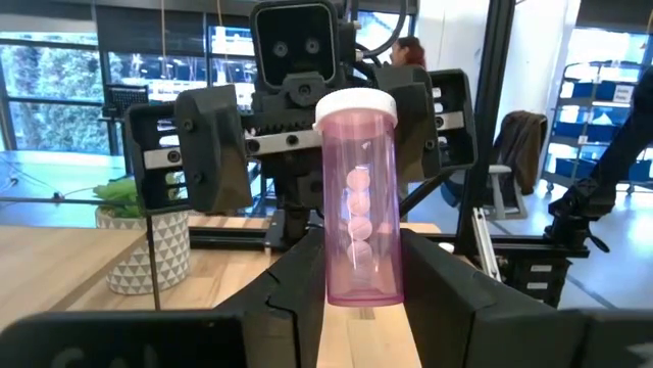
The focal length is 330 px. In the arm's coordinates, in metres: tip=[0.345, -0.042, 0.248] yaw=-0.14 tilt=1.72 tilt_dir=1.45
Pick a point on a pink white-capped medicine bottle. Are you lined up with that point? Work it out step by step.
Pink white-capped medicine bottle: pixel (354, 110)
Where the gripper would land if lowered vertically: (360, 244)
Offset right in the picture ≈ -0.005 m
Offset up in the picture ≈ 0.000 m
Picture right, in the arm's axes = (cos(yaw), sin(yaw)) = (cos(-0.14), sin(-0.14)) = (0.990, -0.140)
Picture up, in the arm's axes = (-sin(yaw), cos(yaw)) = (0.140, 0.990)
Move = offset right * picture right + offset up * picture up = -0.005 * (0.990, -0.140) + 0.000 * (0.140, 0.990) = (-0.005, 0.001) m
Goal = tip + move = (0.345, -0.042) + (-0.005, 0.001) = (0.340, -0.041) m
Length of the move = sqrt((-0.005)^2 + 0.001^2) = 0.005 m
Lined up (within 0.02 m)? 0.005 < 0.02, so yes
